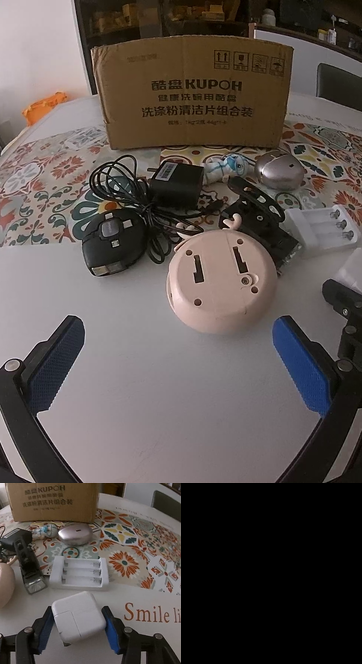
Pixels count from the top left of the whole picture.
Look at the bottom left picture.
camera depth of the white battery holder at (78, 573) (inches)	6
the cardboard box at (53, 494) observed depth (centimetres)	18
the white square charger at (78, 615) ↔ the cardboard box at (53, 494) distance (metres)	0.24
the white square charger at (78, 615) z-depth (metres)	0.10
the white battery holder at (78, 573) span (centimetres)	7
